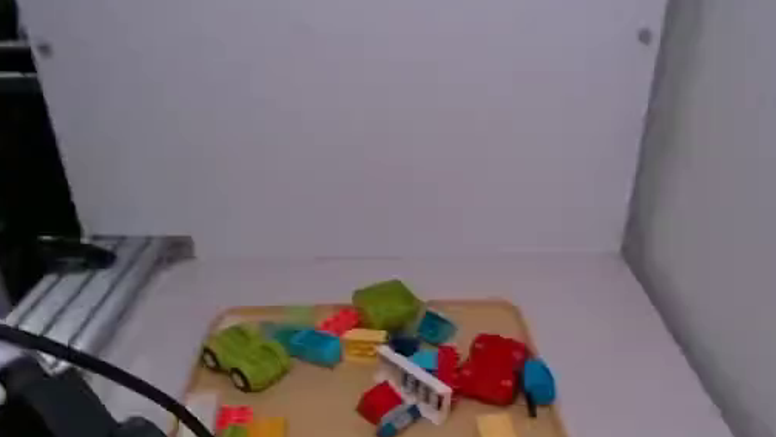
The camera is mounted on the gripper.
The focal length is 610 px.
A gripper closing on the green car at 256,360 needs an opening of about 2 in.
